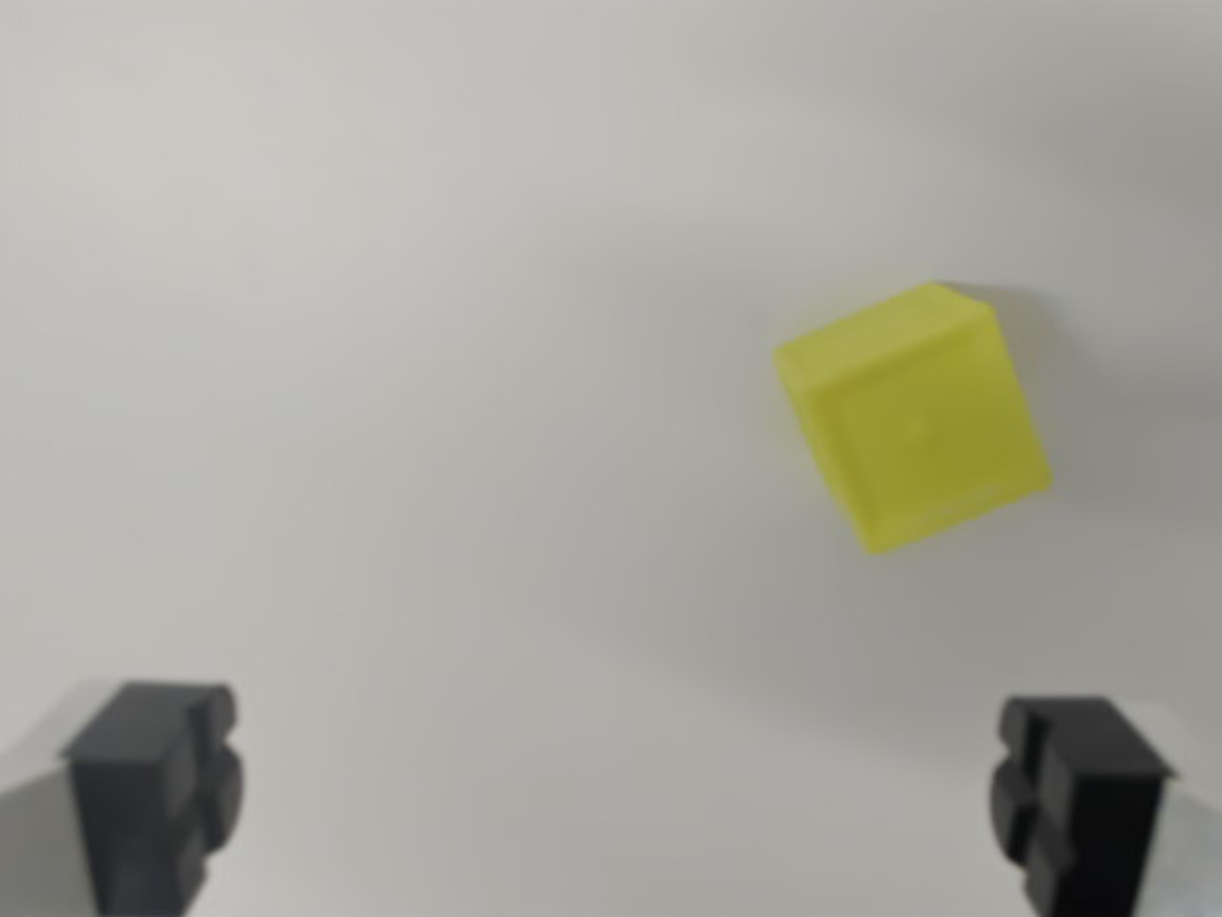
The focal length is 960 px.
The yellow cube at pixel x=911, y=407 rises 4.7 centimetres from the tabletop.
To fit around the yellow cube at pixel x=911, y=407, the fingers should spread 5.8 centimetres.
